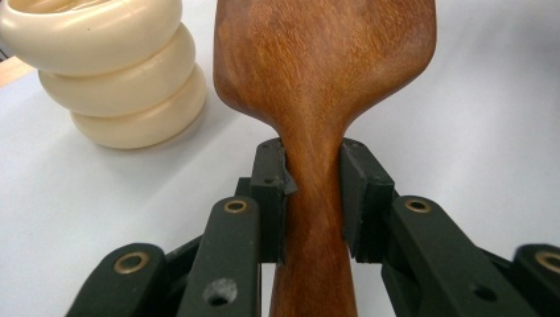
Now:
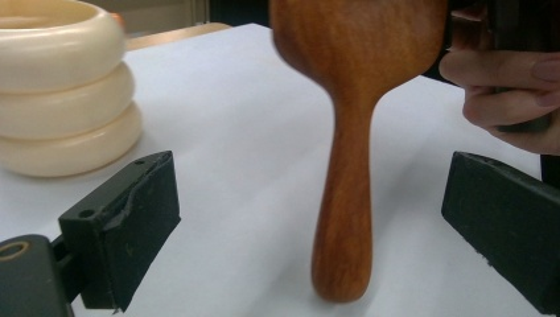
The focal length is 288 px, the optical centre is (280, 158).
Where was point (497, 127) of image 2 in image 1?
out of view
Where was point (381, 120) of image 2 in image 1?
[443, 36]
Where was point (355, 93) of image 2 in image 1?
moved
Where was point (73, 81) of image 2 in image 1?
[149, 49]
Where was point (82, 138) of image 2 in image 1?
[163, 105]
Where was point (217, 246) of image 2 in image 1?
hidden
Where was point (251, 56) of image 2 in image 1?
out of view
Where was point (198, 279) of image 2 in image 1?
hidden
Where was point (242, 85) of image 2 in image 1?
hidden
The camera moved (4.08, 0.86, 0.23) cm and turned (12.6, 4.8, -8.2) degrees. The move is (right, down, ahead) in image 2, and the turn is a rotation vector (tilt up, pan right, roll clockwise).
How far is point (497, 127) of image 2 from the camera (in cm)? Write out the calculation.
Same point in image 1: out of view, so can't triangulate
Depth ≈ 17.1 cm
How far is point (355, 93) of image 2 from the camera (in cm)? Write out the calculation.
Same point in image 1: it moved, so can't triangulate
Depth ≈ 12.8 cm
